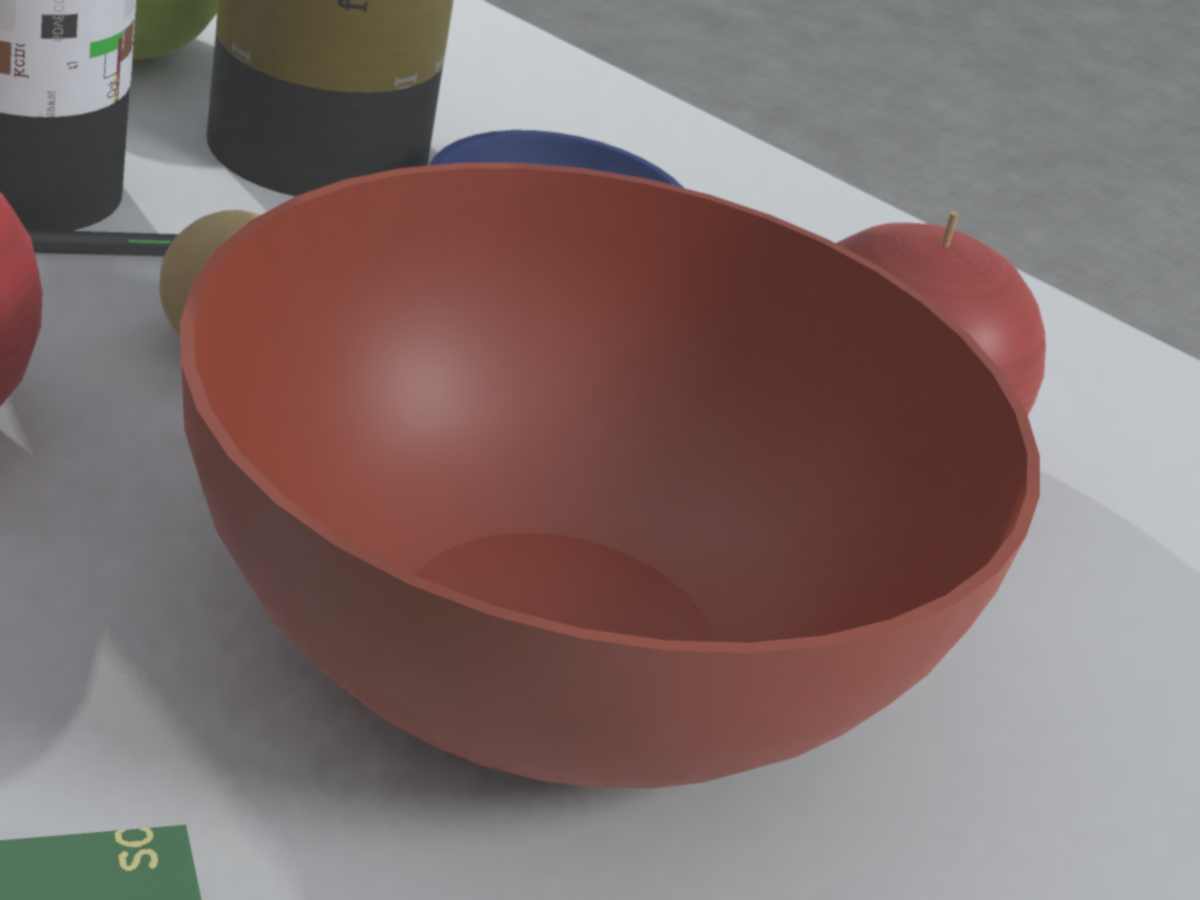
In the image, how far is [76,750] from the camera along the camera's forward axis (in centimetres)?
47.6

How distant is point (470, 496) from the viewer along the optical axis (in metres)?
0.569

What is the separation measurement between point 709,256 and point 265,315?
4.89 inches

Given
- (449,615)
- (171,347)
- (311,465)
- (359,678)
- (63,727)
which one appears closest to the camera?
(449,615)

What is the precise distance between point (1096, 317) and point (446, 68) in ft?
0.848

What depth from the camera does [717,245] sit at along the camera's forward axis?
0.576 m

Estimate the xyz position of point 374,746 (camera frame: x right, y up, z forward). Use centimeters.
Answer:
(-5.2, -6.9, 49.5)

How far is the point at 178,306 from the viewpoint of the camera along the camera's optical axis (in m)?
0.594

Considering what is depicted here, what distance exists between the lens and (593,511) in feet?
1.887

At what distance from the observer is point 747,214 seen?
57.0 centimetres

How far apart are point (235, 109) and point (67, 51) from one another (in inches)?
3.25

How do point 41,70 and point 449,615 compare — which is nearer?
point 449,615

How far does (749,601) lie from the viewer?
1.817 feet

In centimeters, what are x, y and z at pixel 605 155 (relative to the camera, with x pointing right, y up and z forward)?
(0.2, 10.0, 72.8)

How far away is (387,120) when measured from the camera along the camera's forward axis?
0.695m

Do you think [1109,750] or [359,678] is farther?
[1109,750]

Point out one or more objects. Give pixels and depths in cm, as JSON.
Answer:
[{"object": "bowl", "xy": [597, 466], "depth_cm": 58.2}]

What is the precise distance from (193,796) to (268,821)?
18 millimetres
